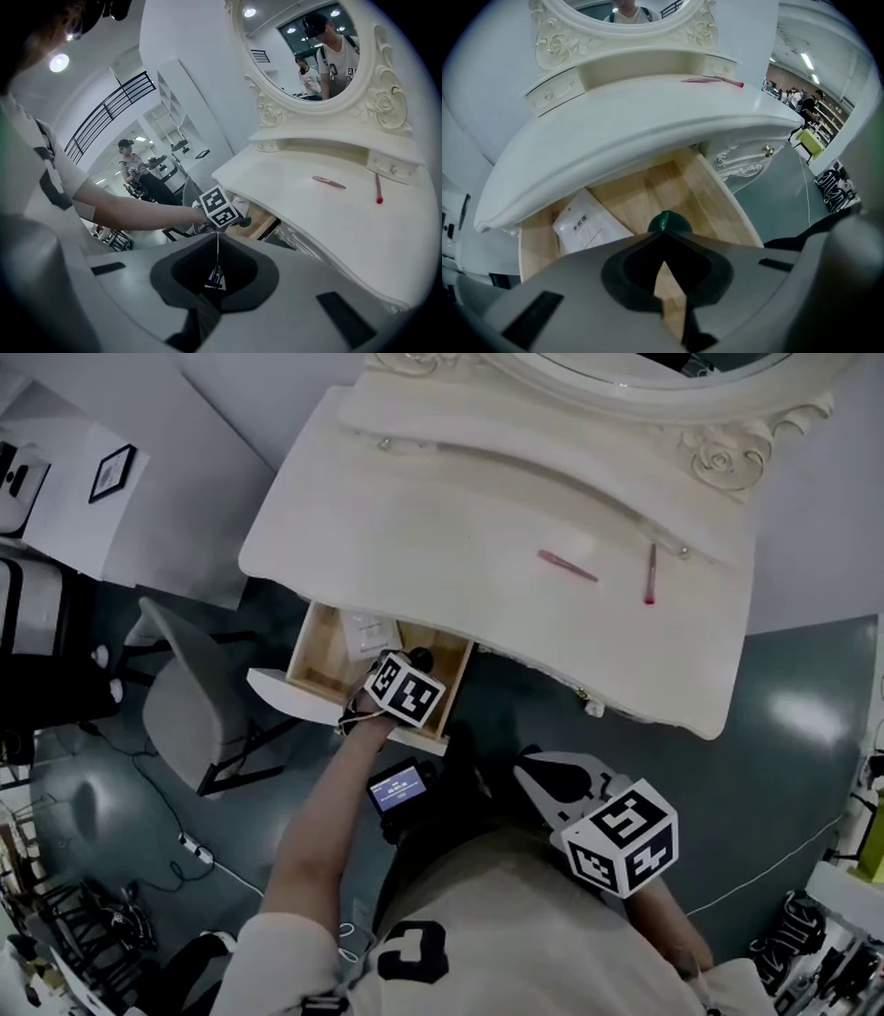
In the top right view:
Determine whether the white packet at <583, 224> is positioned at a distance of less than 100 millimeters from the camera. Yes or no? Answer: no
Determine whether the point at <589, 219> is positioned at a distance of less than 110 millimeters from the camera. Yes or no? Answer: no
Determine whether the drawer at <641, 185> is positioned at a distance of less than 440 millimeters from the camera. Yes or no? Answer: yes
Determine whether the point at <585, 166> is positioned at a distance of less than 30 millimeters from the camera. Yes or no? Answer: no
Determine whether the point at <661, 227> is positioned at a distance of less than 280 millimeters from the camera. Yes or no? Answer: yes
